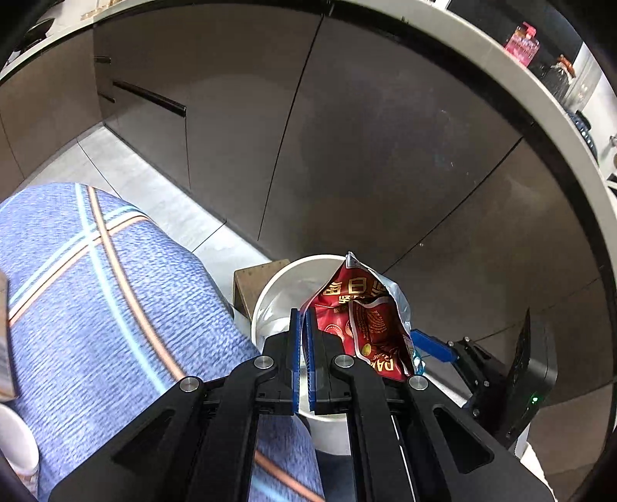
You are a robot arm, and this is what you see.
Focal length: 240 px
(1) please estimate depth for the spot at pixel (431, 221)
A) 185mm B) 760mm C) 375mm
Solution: C
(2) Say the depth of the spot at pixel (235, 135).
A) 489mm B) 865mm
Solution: A
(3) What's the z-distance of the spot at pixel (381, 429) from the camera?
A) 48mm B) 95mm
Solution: A
